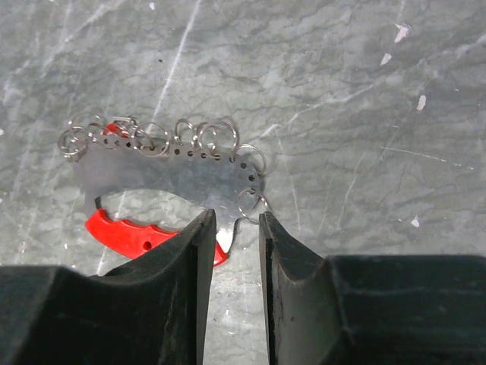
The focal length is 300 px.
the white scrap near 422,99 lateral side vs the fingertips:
right
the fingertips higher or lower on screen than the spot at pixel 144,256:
higher
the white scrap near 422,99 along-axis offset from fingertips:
6 cm
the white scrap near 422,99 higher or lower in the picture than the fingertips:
higher
